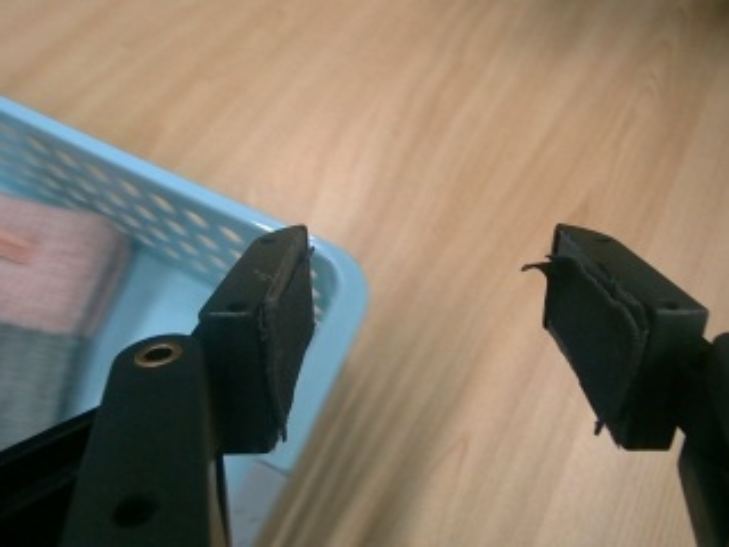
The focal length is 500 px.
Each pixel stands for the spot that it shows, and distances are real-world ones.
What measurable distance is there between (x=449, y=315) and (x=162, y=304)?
0.138m

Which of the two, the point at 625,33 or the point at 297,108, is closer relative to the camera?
the point at 297,108

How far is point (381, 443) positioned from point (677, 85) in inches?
11.33

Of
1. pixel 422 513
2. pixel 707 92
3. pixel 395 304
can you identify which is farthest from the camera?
pixel 707 92

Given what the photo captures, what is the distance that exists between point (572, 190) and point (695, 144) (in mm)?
88

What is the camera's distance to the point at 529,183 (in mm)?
271

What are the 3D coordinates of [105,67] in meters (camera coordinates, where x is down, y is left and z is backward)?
(-0.128, 0.160, -0.317)

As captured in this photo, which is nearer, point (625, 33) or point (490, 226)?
point (490, 226)

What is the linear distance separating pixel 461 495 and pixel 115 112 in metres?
0.281

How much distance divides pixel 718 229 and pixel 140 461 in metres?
0.298

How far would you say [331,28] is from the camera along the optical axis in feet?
1.084

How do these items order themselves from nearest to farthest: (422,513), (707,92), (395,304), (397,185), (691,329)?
(691,329)
(422,513)
(395,304)
(397,185)
(707,92)

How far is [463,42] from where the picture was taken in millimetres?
323

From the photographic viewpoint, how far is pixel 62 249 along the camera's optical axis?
0.217 meters

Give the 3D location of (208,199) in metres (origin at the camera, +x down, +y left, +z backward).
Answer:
(-0.025, 0.052, -0.170)

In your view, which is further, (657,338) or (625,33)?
(625,33)

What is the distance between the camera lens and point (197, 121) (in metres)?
0.296

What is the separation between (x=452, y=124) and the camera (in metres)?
0.291

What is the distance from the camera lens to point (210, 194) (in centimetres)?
17.1

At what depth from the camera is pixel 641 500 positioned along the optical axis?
0.199 meters

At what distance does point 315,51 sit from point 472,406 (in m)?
0.241

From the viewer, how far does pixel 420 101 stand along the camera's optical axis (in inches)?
11.80

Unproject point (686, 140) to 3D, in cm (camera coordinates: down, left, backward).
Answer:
(-8.0, -19.3, -28.2)
